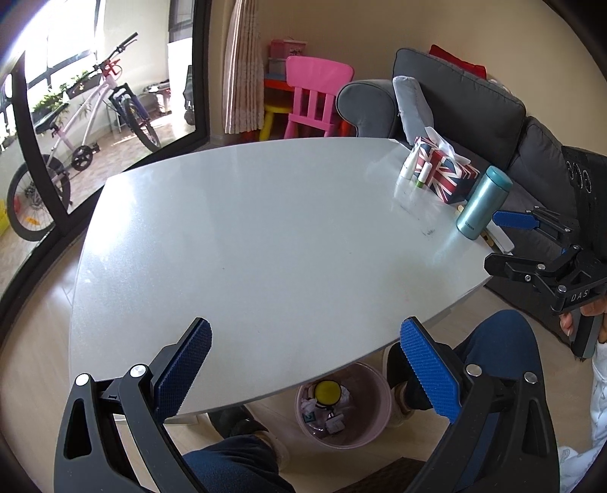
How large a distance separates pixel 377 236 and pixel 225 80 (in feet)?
4.370

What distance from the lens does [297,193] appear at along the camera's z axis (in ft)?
1.364

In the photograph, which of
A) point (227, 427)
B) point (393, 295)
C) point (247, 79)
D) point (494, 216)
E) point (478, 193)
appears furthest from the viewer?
point (247, 79)

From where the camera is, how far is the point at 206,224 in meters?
0.343

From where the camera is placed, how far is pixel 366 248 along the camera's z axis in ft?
1.155

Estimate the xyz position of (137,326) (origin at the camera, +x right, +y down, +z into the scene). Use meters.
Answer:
(-0.211, 0.086, 0.226)

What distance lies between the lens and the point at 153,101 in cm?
166.6

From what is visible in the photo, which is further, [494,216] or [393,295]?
[393,295]

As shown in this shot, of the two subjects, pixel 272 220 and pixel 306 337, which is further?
pixel 272 220

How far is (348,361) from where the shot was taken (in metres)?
0.243

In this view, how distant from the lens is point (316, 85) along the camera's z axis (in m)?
0.957

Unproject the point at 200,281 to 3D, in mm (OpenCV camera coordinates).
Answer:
(-138, 32, 281)

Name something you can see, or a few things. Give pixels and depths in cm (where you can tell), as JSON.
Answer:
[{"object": "teal flask", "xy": [482, 202], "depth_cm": 35.2}, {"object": "pink waste bin", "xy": [374, 413], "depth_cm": 45.0}, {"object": "pink chair", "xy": [311, 99], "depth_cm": 103.2}, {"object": "grey table", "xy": [265, 235], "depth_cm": 34.3}, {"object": "Union Jack tissue box", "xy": [442, 173], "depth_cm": 46.0}, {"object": "grey sofa", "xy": [493, 110]}]

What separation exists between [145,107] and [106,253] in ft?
8.548

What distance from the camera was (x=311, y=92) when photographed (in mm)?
1003

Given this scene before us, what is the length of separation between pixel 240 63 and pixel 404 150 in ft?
3.379

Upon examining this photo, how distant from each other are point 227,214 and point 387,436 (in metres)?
0.728

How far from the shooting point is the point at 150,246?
0.302m
